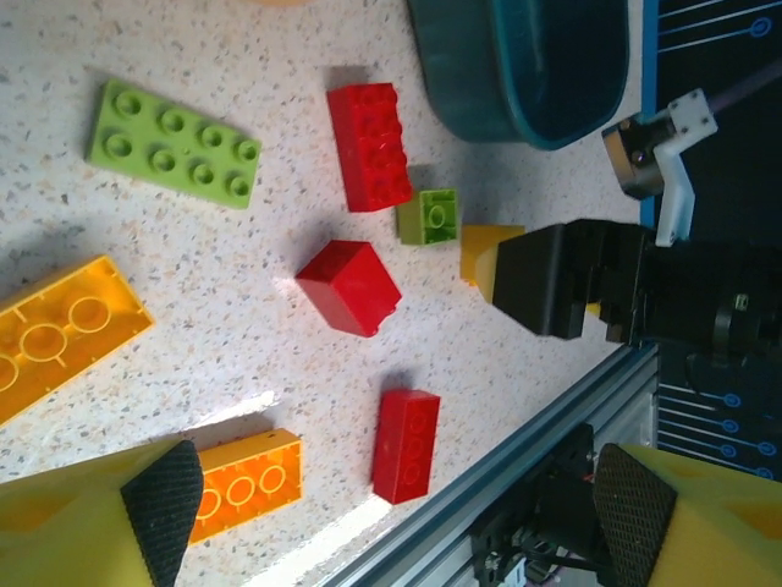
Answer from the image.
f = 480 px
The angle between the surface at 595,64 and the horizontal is 85°.
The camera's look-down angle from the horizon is 47°.
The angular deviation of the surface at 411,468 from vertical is 85°.
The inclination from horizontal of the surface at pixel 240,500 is 1°.
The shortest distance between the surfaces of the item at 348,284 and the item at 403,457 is 6 centimetres.
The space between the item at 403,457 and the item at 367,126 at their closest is 11 centimetres.
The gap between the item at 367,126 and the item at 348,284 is 2 centimetres.
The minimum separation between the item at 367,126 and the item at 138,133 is 5 centimetres.
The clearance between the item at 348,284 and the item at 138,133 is 4 centimetres.
